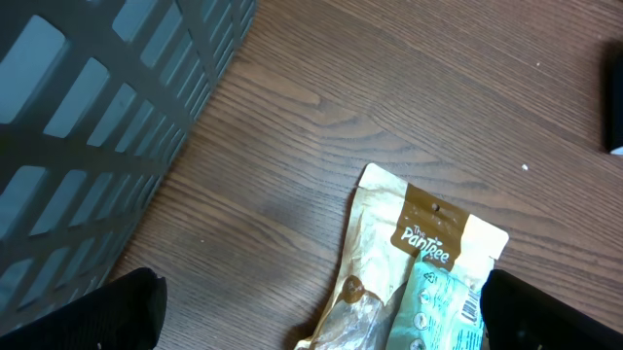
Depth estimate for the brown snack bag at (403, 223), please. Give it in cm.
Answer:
Roughly 28.1cm from the viewpoint.
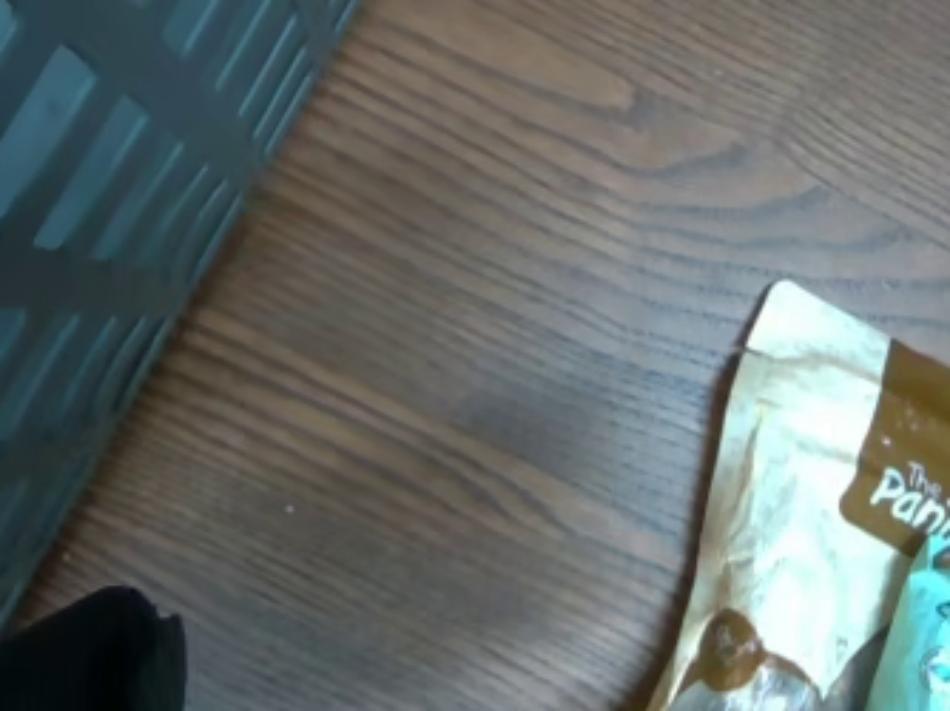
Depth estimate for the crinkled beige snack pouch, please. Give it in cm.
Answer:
Roughly 28.1cm from the viewpoint.
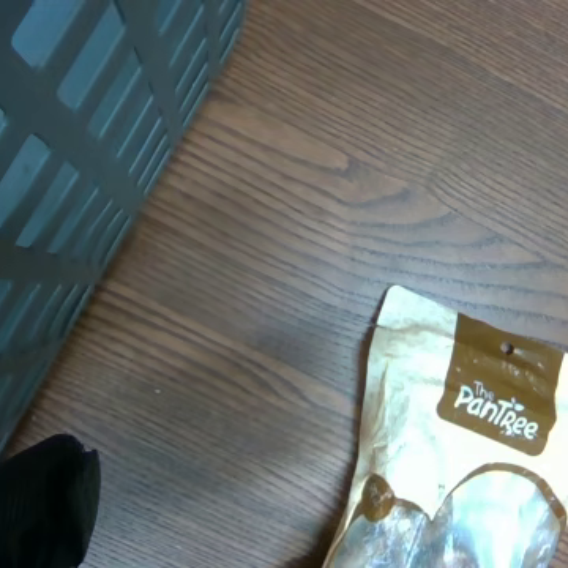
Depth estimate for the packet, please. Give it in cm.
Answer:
Roughly 27.7cm from the viewpoint.
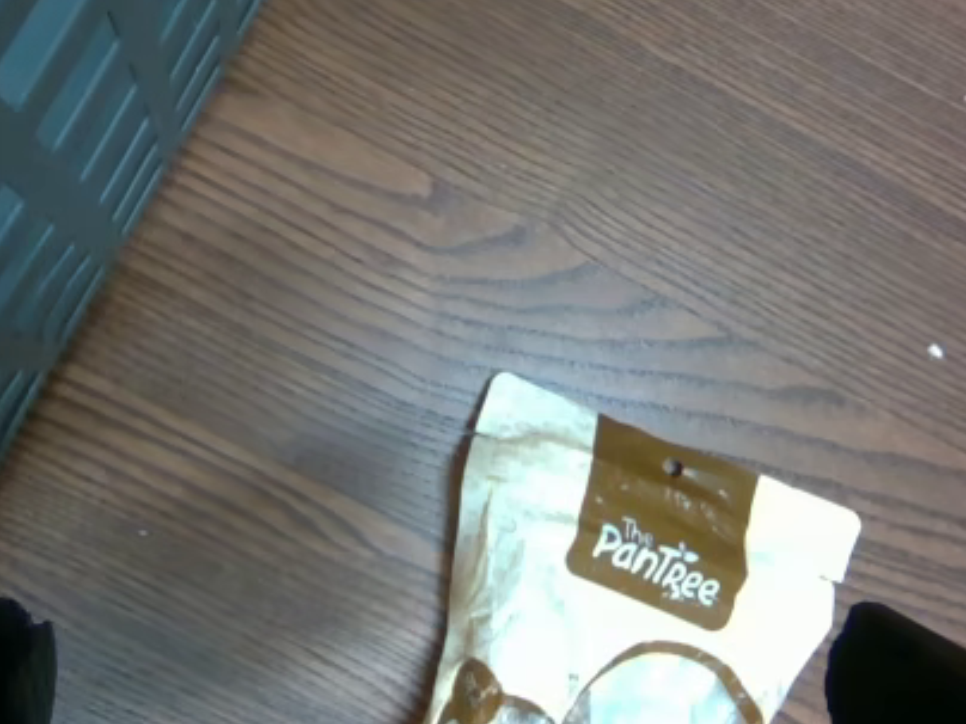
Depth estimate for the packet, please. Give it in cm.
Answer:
Roughly 27.7cm from the viewpoint.
